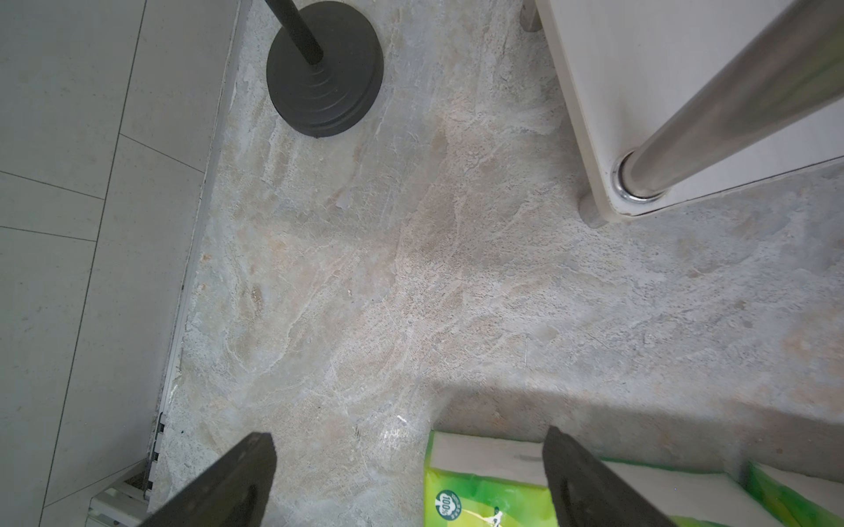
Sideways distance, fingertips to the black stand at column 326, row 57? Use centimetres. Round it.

Left by 7 cm.

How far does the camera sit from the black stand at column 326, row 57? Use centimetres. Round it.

26 cm.

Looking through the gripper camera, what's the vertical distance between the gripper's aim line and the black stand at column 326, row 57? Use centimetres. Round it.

Up by 13 cm.

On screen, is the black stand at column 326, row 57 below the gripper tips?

No.

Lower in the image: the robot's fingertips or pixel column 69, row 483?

Pixel column 69, row 483.

